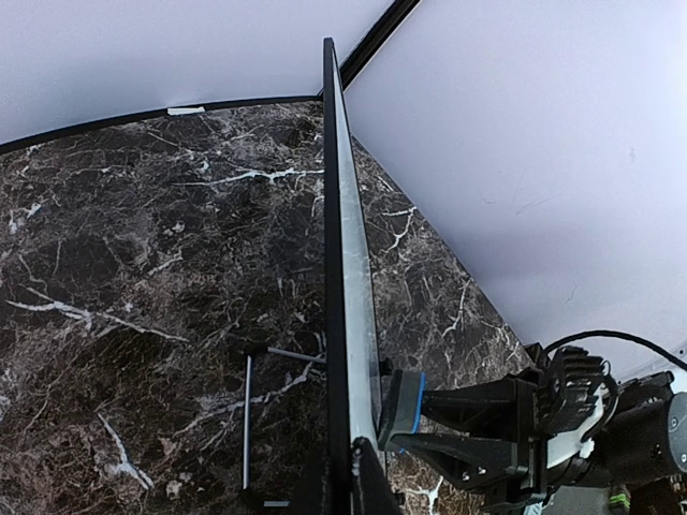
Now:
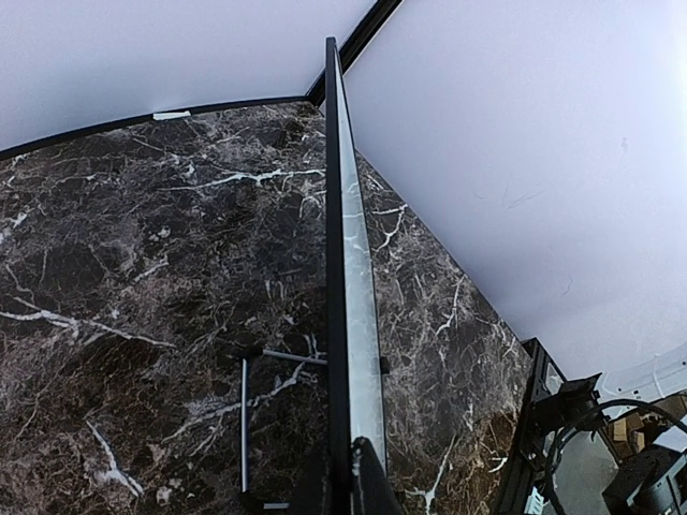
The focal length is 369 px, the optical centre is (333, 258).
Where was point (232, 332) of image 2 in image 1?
[244, 328]
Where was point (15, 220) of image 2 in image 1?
[29, 210]
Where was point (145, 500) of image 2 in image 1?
[155, 493]
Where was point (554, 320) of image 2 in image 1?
[557, 325]
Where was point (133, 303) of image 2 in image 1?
[147, 296]
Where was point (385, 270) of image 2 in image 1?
[394, 272]
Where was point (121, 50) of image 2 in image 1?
[139, 44]
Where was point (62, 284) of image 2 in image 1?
[76, 276]
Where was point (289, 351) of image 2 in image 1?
[299, 348]
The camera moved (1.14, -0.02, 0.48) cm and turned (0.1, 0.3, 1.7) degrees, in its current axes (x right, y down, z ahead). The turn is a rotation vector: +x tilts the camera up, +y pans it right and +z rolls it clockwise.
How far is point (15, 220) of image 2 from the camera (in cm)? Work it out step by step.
Same point in image 1: (29, 210)
Lens distortion: too large to triangulate
Depth ≈ 26.2 cm
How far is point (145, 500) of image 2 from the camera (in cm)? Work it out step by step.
Same point in image 1: (155, 493)
Lens distortion: too large to triangulate
Depth ≈ 21.6 cm
